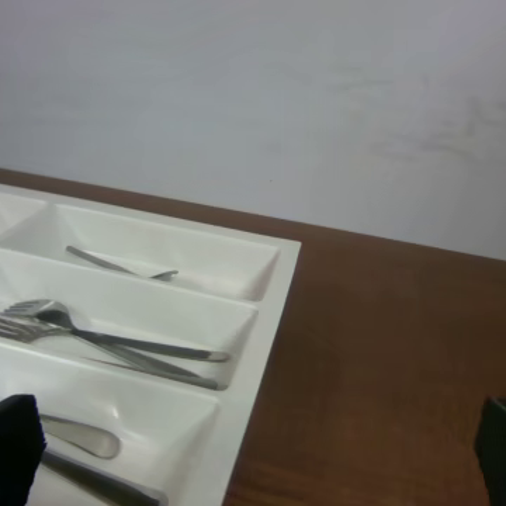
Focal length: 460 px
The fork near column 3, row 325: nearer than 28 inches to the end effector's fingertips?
yes
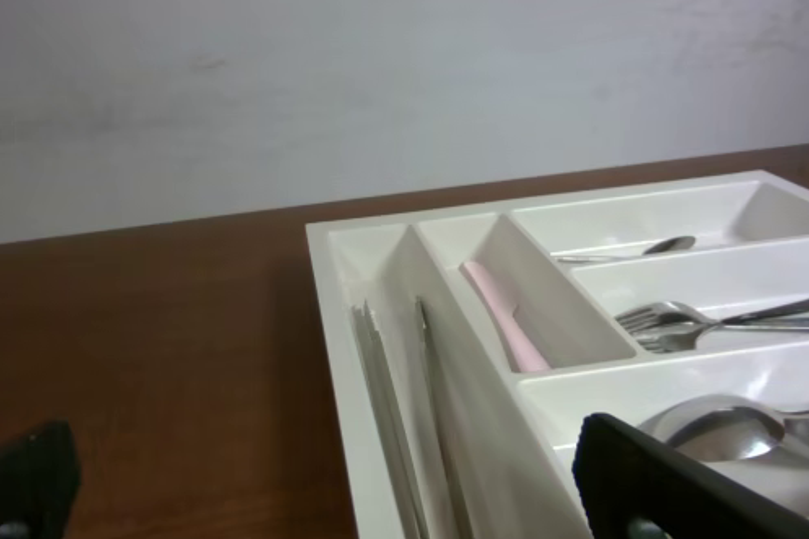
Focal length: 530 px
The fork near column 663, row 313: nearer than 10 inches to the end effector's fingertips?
no
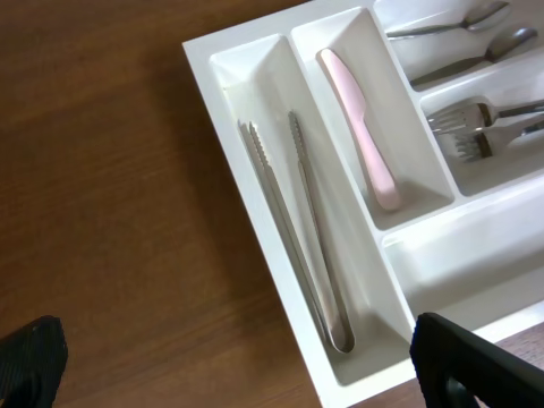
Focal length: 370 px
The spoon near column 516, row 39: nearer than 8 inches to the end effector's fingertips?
no
